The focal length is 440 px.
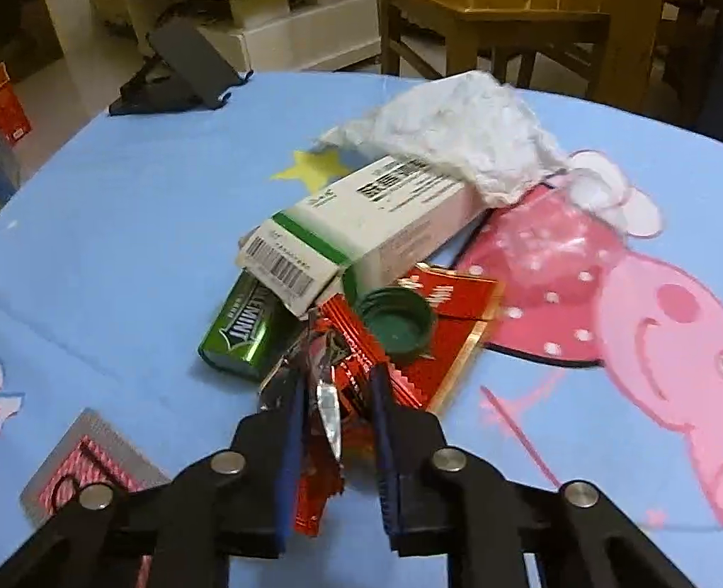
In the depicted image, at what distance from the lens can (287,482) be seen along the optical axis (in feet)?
0.252

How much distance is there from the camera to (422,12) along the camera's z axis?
27.90 inches

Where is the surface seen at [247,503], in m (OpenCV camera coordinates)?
(-0.020, 0.037, 0.069)

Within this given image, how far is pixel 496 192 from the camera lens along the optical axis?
19.9 centimetres

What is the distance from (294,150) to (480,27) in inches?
21.25

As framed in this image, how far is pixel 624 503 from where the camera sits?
0.416ft

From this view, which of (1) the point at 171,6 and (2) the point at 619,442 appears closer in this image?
(2) the point at 619,442

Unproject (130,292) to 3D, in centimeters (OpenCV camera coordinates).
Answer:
(-12.4, 0.0, 21.1)

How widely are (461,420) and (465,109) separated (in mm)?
165

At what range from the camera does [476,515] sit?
0.064 m

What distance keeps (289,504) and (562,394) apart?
5.06 inches

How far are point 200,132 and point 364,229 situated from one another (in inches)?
8.55

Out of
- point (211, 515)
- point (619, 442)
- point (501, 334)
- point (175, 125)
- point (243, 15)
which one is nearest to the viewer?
point (211, 515)

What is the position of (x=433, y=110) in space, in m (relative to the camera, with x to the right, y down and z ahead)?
(0.042, -0.104, 0.230)

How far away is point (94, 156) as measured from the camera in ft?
1.015

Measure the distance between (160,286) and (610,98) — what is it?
0.835m

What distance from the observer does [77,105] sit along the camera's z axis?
158.4 centimetres

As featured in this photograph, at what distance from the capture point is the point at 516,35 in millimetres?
636

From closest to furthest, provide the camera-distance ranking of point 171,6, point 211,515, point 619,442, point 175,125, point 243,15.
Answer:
point 211,515 < point 619,442 < point 175,125 < point 243,15 < point 171,6

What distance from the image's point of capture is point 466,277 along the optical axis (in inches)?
7.30

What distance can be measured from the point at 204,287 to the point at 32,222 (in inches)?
7.29

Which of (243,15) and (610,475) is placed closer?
(610,475)

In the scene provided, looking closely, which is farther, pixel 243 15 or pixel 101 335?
pixel 243 15
